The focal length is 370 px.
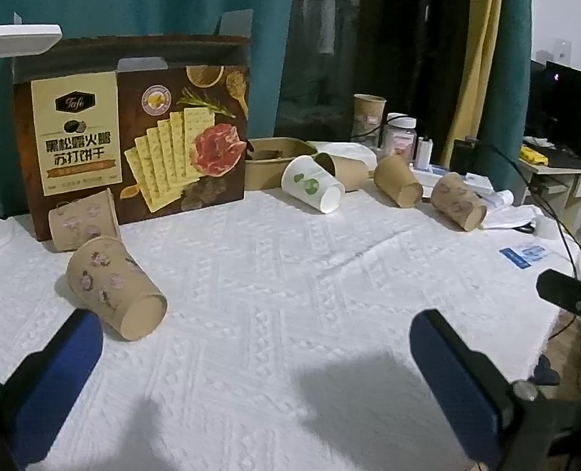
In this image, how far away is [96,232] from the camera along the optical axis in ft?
1.290

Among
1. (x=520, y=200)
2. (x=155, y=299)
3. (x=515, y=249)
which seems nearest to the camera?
(x=155, y=299)

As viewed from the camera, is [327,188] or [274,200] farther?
[274,200]

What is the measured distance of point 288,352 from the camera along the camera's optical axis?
1.072ft

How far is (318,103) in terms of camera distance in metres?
1.480

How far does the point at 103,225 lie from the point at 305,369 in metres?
0.282

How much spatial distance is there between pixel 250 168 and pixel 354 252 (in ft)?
0.763

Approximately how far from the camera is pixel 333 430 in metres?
0.257

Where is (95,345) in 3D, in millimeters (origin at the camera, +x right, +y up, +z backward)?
(-61, -36, -101)

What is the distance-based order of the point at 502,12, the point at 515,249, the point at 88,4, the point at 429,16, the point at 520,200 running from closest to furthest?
the point at 88,4 < the point at 515,249 < the point at 502,12 < the point at 429,16 < the point at 520,200

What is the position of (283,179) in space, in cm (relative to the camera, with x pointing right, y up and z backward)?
(-1.1, 9.0, -58.8)

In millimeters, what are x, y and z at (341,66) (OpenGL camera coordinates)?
(219, 676, -1364)

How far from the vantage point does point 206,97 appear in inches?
18.53

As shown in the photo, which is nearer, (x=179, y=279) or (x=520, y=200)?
(x=179, y=279)

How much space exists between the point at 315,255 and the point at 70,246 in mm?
311

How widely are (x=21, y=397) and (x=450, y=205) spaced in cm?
60.6

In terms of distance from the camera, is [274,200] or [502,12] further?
[502,12]

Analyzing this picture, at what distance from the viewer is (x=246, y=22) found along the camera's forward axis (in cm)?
47.8

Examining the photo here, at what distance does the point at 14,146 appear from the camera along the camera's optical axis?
431 millimetres

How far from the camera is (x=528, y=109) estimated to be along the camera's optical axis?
1452 millimetres

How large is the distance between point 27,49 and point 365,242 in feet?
1.602

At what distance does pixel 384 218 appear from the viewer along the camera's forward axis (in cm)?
58.1

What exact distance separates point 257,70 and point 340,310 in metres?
0.437
